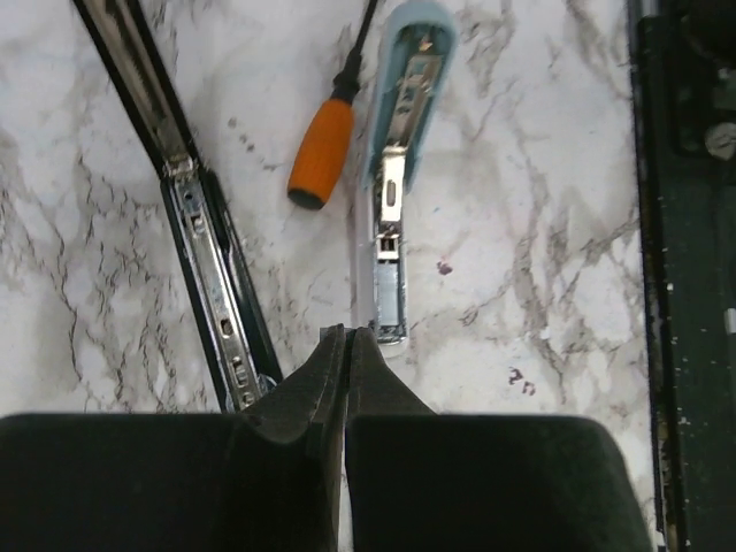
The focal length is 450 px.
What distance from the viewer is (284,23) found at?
0.286 m

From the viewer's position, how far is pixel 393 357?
0.266 m

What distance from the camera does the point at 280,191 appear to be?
269 mm

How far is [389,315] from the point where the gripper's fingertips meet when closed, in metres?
0.095

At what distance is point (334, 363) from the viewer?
0.361 ft

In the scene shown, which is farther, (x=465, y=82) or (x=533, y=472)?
(x=465, y=82)

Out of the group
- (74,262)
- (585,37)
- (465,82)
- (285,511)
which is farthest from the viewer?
(585,37)

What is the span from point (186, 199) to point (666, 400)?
1.049ft

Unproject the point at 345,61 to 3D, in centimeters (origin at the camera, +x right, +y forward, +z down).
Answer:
(-1.7, 28.9, -14.2)

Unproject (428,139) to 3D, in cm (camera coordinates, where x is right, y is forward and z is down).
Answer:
(3.6, 29.0, -9.1)

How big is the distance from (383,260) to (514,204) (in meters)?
0.106

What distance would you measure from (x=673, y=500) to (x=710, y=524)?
26mm

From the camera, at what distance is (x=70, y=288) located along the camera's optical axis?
241 mm

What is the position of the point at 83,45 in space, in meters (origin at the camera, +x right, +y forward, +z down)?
(-0.170, 0.262, -0.139)

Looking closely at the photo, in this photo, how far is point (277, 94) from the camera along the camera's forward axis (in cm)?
27.8

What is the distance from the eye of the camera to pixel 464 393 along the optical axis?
269mm

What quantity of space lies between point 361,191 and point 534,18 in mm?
194

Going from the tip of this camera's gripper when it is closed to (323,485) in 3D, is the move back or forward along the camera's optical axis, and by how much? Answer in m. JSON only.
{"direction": "back", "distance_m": 0.067}

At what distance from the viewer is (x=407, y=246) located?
27.7 cm

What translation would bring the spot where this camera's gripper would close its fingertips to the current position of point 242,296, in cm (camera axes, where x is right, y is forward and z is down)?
(-6.2, 9.0, -1.1)

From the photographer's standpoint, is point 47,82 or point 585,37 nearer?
point 47,82

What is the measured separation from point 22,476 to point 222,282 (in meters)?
0.205

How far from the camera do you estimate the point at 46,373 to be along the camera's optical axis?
0.765ft

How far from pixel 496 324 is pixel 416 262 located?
63 mm

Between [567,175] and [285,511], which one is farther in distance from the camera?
[567,175]

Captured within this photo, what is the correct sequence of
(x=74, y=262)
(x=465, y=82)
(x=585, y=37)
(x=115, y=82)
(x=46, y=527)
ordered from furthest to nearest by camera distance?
(x=585, y=37) → (x=465, y=82) → (x=74, y=262) → (x=115, y=82) → (x=46, y=527)

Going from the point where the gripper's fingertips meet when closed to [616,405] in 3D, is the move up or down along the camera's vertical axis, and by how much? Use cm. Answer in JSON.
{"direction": "down", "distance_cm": 6.0}
